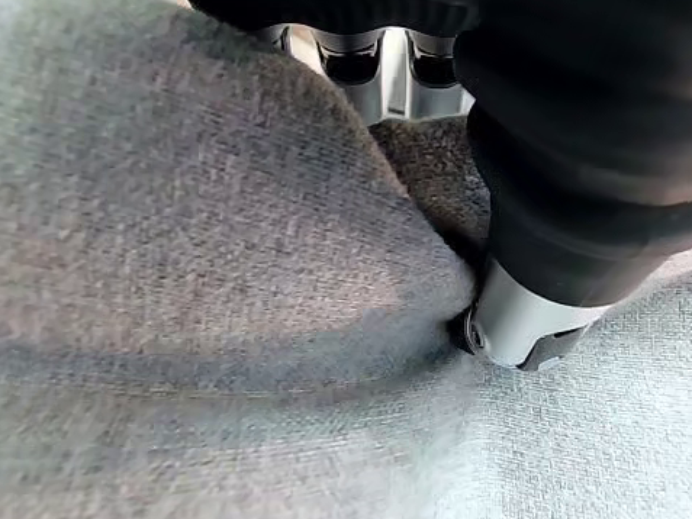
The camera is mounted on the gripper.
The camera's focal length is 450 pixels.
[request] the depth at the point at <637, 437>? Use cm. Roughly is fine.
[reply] 10 centimetres
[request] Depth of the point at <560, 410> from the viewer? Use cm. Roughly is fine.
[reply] 10 centimetres
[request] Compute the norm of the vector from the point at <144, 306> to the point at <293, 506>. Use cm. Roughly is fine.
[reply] 4 centimetres
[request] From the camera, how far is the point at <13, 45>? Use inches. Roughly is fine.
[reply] 3 inches
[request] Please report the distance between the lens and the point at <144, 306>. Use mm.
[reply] 83 millimetres
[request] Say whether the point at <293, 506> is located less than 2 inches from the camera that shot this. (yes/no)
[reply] No
